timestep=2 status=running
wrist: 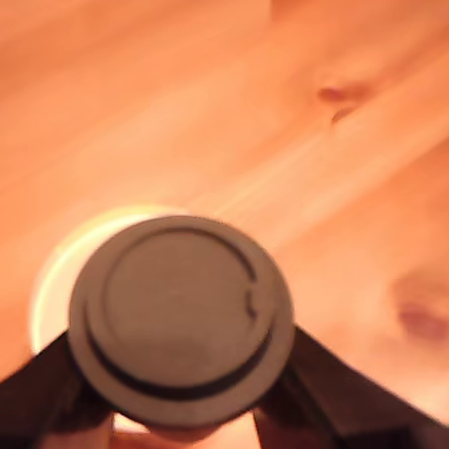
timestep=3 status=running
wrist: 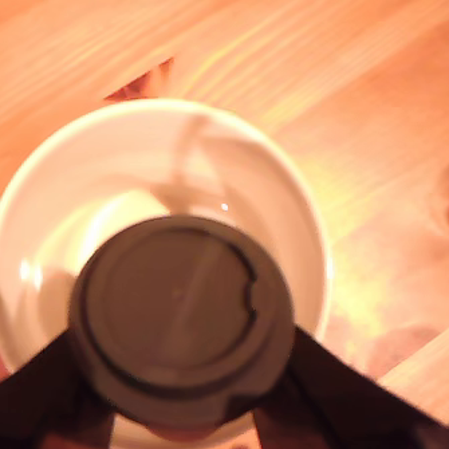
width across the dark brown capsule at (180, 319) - 3.3 centimeters
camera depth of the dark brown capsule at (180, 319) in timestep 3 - 8.8 centimeters
